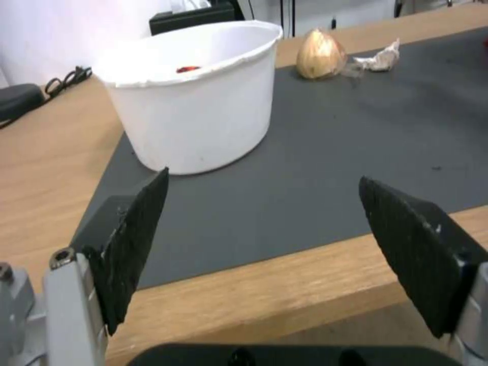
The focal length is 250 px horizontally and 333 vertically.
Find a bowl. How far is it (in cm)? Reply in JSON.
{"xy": [195, 96], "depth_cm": 22.5}
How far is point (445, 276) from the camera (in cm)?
7.6
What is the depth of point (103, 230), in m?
0.084
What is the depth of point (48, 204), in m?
0.273
